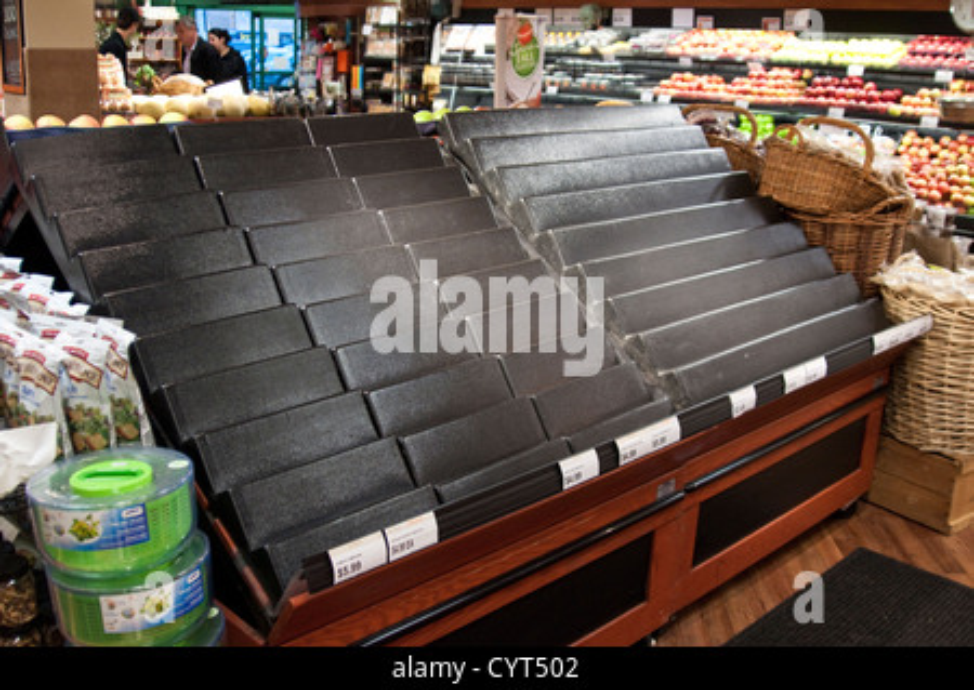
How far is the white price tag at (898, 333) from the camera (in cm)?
287.3
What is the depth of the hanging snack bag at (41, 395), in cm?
152.3
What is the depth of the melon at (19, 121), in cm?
285.0
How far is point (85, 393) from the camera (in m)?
1.577
